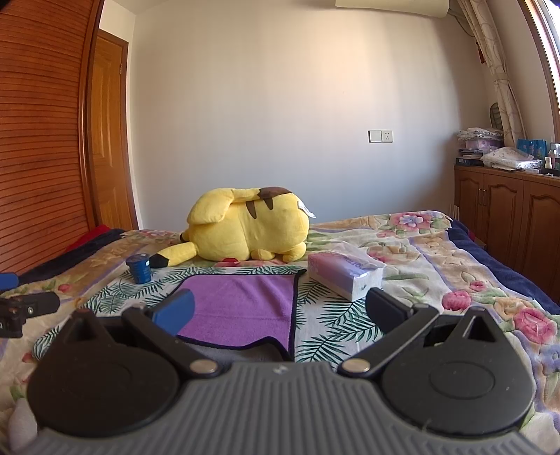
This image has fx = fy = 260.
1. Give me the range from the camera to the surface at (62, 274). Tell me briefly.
565 mm.
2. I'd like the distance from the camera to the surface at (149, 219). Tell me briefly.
Around 1894 mm.
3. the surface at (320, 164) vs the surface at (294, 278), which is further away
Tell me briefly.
The surface at (320, 164), I'd say.
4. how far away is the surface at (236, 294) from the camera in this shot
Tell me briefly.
Estimated at 513 mm.
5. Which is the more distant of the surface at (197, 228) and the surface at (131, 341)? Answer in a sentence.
My answer is the surface at (197, 228).
